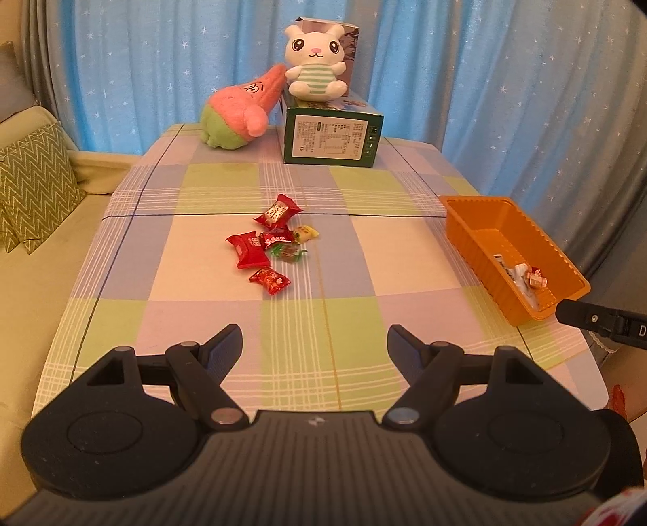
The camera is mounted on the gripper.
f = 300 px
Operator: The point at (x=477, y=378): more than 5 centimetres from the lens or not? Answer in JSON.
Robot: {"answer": true}
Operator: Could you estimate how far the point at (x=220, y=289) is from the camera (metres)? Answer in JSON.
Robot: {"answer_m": 0.367}
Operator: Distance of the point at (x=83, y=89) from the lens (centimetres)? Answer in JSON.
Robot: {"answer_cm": 85.4}
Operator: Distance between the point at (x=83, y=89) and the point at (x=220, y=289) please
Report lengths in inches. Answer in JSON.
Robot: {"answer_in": 49.2}
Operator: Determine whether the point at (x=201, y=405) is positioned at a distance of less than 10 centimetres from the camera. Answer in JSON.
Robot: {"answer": true}
